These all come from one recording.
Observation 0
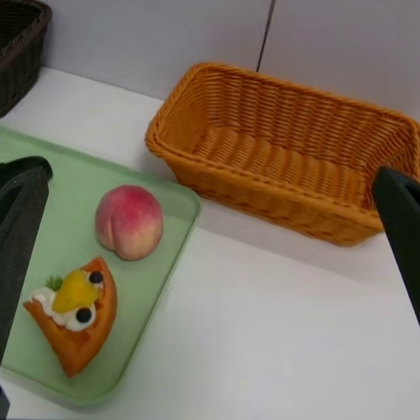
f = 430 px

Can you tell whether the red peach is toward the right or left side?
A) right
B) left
B) left
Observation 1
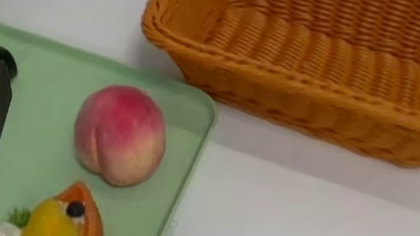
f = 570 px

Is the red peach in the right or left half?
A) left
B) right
A) left
